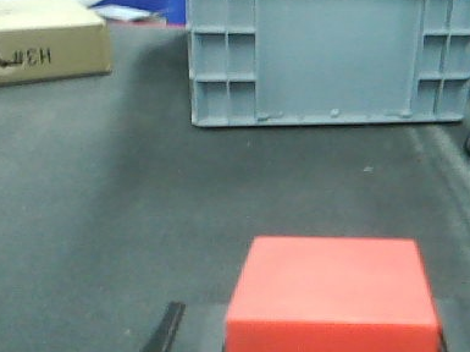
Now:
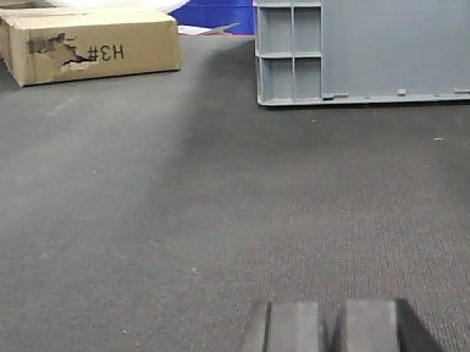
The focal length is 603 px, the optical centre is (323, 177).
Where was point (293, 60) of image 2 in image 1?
[228, 84]
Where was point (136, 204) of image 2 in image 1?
[68, 251]
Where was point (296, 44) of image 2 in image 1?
[230, 68]
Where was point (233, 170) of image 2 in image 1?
[167, 207]
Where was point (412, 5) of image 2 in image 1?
[345, 32]
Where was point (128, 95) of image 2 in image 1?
[57, 107]
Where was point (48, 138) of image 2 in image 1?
out of view
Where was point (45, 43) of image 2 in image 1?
out of view
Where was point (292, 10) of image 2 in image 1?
[226, 36]
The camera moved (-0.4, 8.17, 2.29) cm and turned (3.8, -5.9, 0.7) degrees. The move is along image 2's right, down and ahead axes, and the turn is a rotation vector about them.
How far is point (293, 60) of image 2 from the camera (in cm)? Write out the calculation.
Match in image 1: (228, 84)
Lens distortion: small
Without the rotation = (228, 84) rotated by (-3.8, 5.9, -0.7) degrees = (290, 126)
Parallax in y = 126 - 60 = 66 px
Pixels from centre = 126 - 177 = -51 px
Depth = (focal length * move down - pixels from centre * move ahead) / parallax = (603 * 8.17 - (-51) * 2.29) / 66 = (4926.51 - (-116.79)) / 66 = 5043.3 / 66 = 76.4 cm
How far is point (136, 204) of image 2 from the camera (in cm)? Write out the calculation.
Match in image 1: (68, 251)
Lens distortion: small
Without the rotation = (68, 251) rotated by (-3.8, 5.9, -0.7) degrees = (137, 291)
Parallax in y = 291 - 204 = 87 px
Pixels from centre = 291 - 177 = 114 px
Depth = (focal length * move down - pixels from centre * move ahead) / parallax = (603 * 8.17 - 114 * 2.29) / 87 = (4926.51 - 261.06) / 87 = 4665.45 / 87 = 53.6 cm
